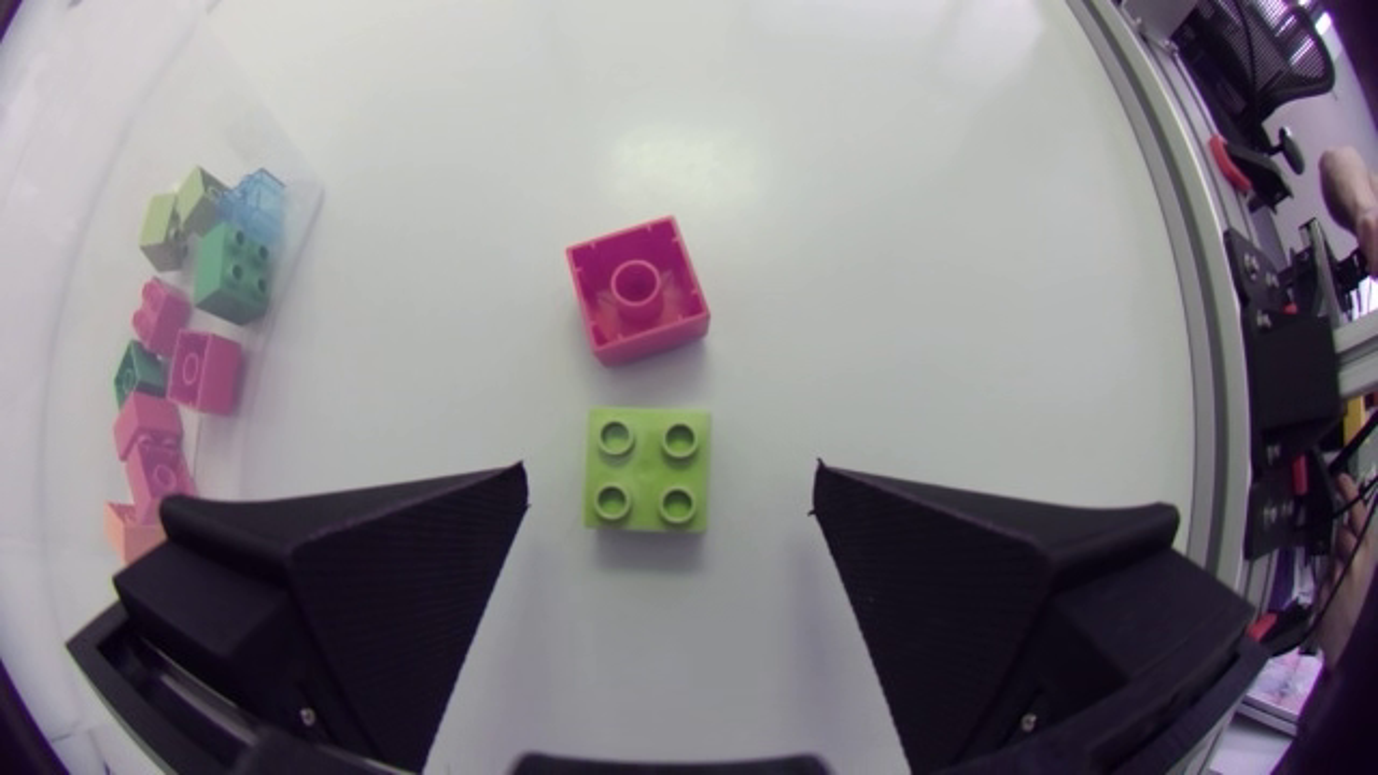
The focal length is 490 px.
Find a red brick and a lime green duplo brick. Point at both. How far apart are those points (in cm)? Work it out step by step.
Red brick: at (638, 289), depth: about 13.5 cm
Lime green duplo brick: at (649, 468), depth: about 12.0 cm
Offset across the image: about 4.7 cm
Depth offset = 13.5 - 12.0 = 1.5 cm
Distance = sqrt(offset across the image^2 + depth offset^2) = sqrt(4.7^2 + 1.5^2) = 4.9 cm
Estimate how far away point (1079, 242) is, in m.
0.153
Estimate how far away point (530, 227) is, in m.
0.159
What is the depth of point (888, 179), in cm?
16.0
